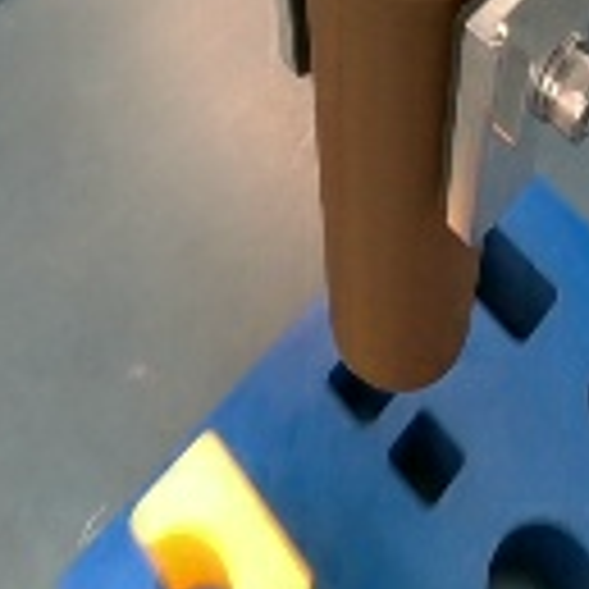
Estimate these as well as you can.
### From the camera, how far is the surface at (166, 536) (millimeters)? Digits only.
210

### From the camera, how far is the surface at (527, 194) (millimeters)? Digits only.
309

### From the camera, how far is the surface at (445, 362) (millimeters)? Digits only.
185

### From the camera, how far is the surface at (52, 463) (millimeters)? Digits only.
326

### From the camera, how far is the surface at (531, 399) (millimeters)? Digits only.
271

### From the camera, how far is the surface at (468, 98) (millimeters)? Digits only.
110

